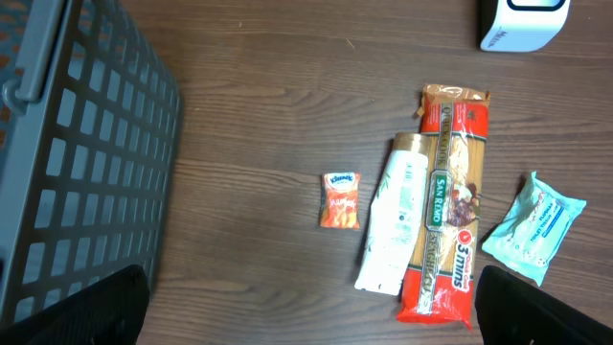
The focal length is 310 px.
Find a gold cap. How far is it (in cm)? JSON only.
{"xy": [409, 142], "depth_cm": 40.0}
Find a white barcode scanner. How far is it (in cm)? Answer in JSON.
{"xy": [522, 23], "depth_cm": 39.9}
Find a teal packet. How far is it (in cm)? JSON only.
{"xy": [522, 243], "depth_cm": 39.5}
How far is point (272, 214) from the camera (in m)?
0.440
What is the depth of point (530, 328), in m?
0.067
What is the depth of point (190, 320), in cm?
42.6
